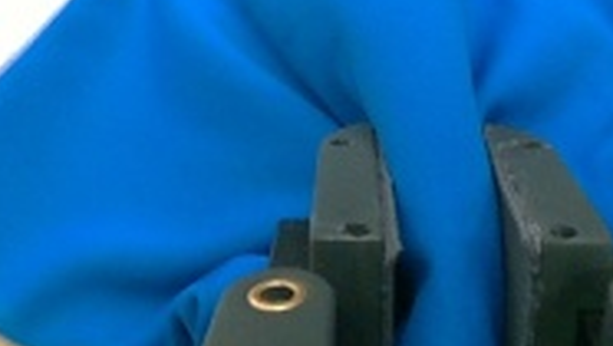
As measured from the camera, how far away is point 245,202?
0.360 ft

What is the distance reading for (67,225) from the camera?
107 mm

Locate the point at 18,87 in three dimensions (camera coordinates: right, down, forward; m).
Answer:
(-0.048, -0.014, 0.122)

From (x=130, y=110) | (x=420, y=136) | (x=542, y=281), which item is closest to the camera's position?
(x=542, y=281)

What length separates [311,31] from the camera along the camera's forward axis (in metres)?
0.121

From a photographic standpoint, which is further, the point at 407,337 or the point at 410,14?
the point at 410,14

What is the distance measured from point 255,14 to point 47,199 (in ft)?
0.157

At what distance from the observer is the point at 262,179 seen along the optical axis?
0.114 metres

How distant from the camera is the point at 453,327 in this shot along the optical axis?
8.7cm

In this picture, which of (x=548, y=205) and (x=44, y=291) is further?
(x=44, y=291)

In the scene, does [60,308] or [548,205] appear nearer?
[548,205]

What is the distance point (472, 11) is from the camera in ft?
0.413

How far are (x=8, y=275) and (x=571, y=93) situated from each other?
0.303ft

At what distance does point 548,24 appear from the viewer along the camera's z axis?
0.401 feet

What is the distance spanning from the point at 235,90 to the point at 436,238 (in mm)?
46

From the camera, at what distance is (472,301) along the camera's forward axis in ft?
0.289

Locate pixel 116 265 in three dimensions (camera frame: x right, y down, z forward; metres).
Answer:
(-0.026, 0.013, 0.102)

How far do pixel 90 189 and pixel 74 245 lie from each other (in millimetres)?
11

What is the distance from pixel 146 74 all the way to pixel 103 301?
0.043 meters

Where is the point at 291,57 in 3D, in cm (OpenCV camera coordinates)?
(-0.2, -2.0, 12.3)

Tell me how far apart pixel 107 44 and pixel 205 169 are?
1.33 inches

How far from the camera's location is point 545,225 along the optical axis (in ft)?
0.250

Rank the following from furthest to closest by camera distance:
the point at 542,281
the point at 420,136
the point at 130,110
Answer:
1. the point at 130,110
2. the point at 420,136
3. the point at 542,281
